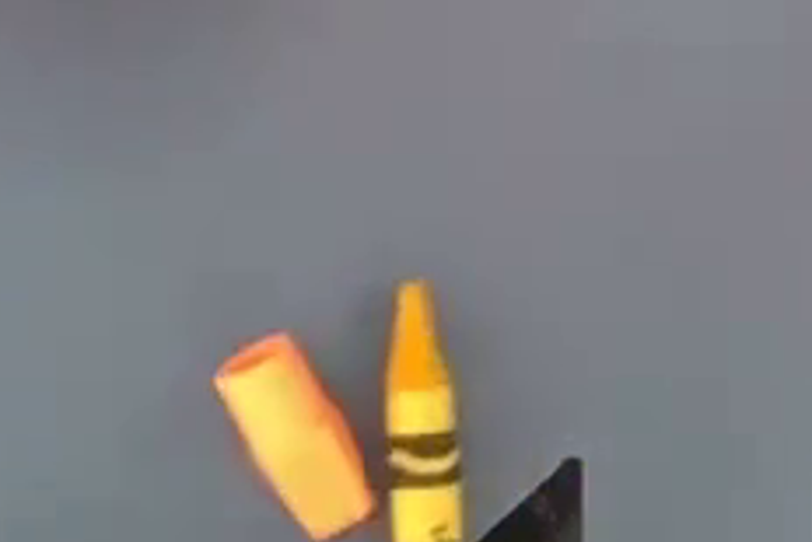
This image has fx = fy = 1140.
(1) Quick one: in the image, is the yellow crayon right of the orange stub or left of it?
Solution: Right
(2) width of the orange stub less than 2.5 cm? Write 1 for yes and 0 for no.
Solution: 1
